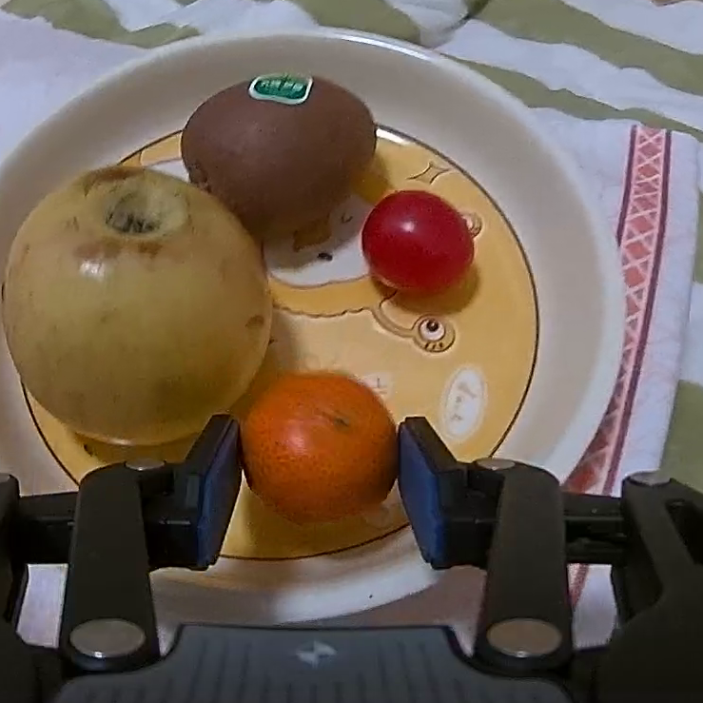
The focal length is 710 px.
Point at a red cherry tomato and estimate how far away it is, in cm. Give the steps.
Pixel: (416, 242)
Endpoints: (362, 242), (472, 242)
Span in the image = 472 − 362 = 110 px
True span ≈ 3.2 cm
Depth = focal length × true span / span in the image = 710 × 3.2 / 110 = 20.7 cm
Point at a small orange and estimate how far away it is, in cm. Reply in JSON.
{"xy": [319, 446], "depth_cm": 12.9}
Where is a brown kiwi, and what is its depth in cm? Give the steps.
Pixel: (281, 151)
Endpoints: (220, 91), (344, 200)
Span in the image = √((344 − 220)² + (200 − 91)²) = 165 px
True span ≈ 5.2 cm
Depth = focal length × true span / span in the image = 710 × 5.2 / 165 = 22.4 cm
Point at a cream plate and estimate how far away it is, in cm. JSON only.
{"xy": [580, 251], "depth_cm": 20.0}
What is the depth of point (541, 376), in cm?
19.3
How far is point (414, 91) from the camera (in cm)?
24.7
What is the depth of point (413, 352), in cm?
20.8
